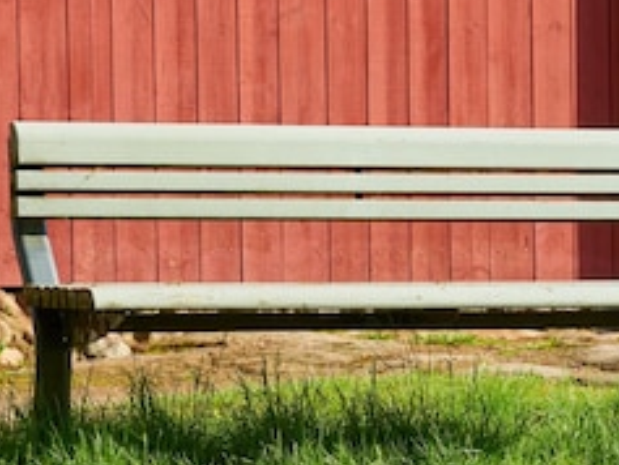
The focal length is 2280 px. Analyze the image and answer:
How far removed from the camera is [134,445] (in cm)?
541

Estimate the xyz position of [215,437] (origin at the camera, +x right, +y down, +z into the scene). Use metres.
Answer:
(-0.23, 0.49, 5.47)

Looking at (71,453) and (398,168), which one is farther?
(398,168)

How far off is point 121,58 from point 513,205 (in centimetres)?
328

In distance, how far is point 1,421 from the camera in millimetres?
5497

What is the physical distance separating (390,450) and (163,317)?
650mm

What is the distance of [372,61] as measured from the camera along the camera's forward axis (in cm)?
958

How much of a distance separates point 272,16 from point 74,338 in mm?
4148

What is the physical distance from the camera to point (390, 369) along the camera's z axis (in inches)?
305

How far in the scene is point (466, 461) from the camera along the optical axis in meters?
5.48

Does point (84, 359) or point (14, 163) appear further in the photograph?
point (84, 359)

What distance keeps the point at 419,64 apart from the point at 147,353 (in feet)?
5.85

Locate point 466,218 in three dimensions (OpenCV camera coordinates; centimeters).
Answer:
(43, -4, 629)

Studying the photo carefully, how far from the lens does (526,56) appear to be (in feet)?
32.1

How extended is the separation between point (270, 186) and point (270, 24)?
10.7 feet

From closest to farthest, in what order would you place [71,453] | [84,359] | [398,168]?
[71,453] → [398,168] → [84,359]

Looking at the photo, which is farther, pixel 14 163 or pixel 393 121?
pixel 393 121

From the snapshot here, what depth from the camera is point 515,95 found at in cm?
976

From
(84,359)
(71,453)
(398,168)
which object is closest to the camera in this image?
(71,453)

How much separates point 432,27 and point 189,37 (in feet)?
3.50

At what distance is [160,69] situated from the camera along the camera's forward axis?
932 centimetres

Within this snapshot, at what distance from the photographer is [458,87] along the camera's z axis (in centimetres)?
969

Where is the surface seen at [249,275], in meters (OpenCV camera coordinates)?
(-0.25, 0.18, 9.39)
